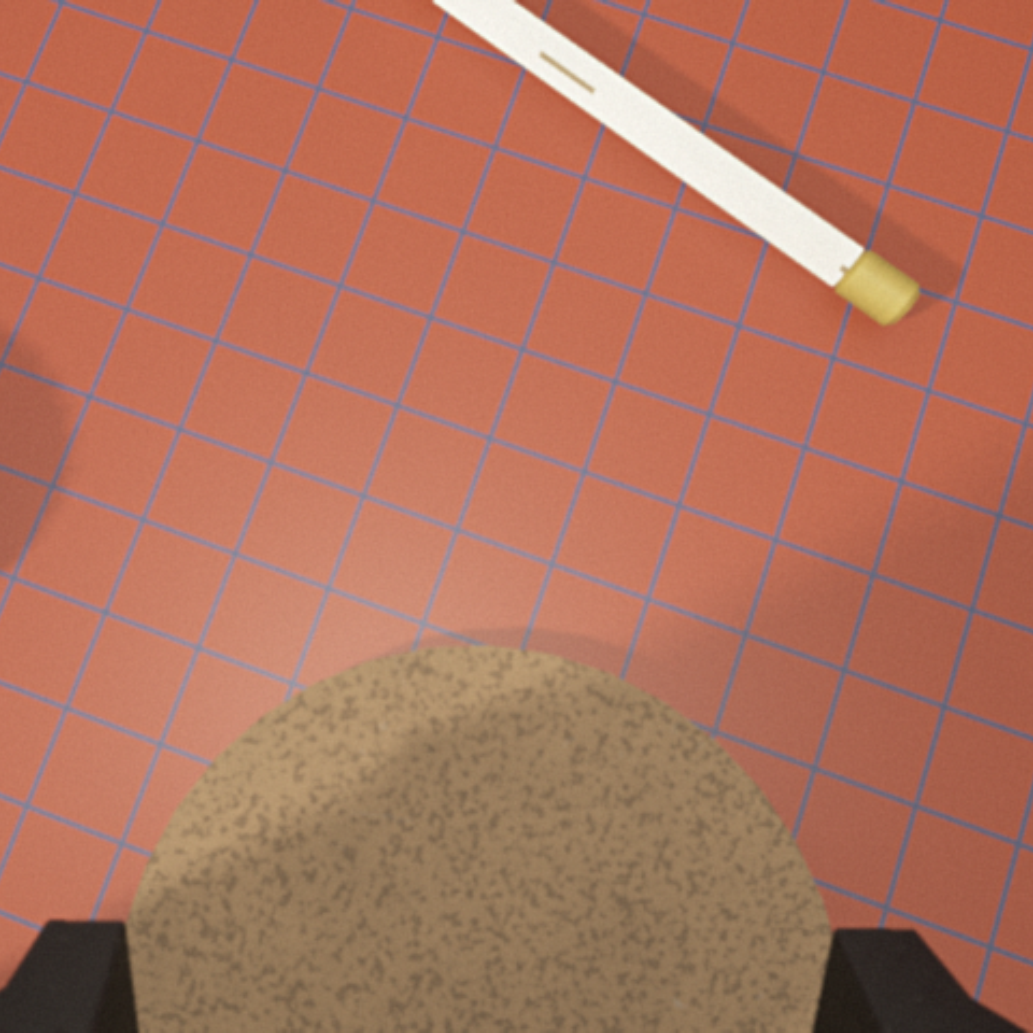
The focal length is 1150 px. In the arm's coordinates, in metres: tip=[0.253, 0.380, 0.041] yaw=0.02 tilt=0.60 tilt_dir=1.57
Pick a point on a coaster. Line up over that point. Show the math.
Coaster: pixel (476, 866)
Where the gripper would land if it went straight down: (458, 949)
Gap right in the picture ≈ 0.003 m
Gap up in the picture ≈ 0.011 m
Picture right, in the arm's axes = (cos(yaw), sin(yaw)) = (cos(0.02), sin(0.02)) = (1.000, 0.020)
Picture up, in the arm's axes = (-sin(yaw), cos(yaw)) = (-0.020, 1.000)
Move = gap right · picture right + gap up · picture up = 0.003 · (1.000, 0.020) + 0.011 · (-0.020, 1.000) = (0.003, 0.011) m
Goal = tip + move = (0.253, 0.380) + (0.003, 0.011) = (0.256, 0.391) m
Length of the move = √(0.003² + 0.011²) = 0.011 m
Lined up to begin with (within 0.02 m)? 0.011 < 0.02, so yes
